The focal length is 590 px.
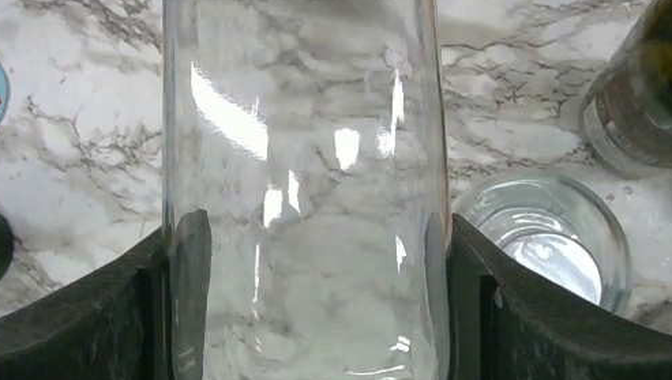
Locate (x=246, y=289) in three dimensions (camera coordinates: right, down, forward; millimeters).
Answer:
(-17, 19, 116)

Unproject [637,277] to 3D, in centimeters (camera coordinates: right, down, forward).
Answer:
(19.8, 5.7, 38.7)

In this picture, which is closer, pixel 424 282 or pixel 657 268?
pixel 424 282

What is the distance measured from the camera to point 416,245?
4.77 inches

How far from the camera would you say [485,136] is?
1.363ft

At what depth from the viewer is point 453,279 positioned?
0.385 feet

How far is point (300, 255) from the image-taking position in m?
0.118

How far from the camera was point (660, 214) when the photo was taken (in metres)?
0.385

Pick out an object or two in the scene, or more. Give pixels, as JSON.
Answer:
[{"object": "clear bottle", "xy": [307, 147]}]

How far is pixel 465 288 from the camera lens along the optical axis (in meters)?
0.107

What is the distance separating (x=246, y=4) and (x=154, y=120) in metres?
0.383

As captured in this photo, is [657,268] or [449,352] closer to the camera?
[449,352]

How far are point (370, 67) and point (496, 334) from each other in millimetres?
60

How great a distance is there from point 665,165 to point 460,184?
0.476ft

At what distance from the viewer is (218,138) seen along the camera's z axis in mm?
120

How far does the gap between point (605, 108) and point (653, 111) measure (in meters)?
0.063

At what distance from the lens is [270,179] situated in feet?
0.391

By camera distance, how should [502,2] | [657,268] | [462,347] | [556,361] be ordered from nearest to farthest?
[556,361] → [462,347] → [657,268] → [502,2]
